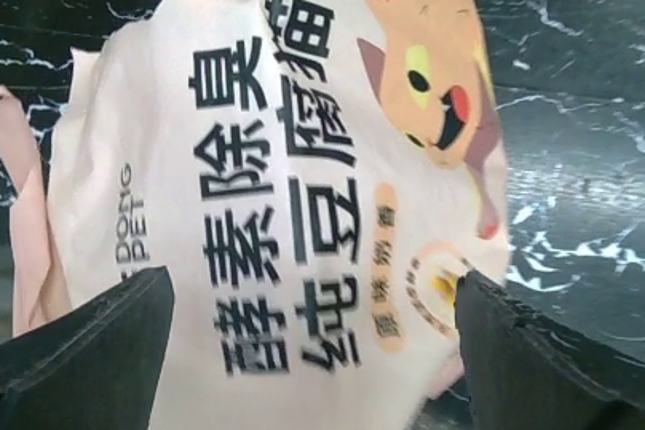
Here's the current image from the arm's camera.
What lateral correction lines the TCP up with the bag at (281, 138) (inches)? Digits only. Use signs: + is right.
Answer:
-0.4
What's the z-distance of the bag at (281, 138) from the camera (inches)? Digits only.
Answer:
7.4
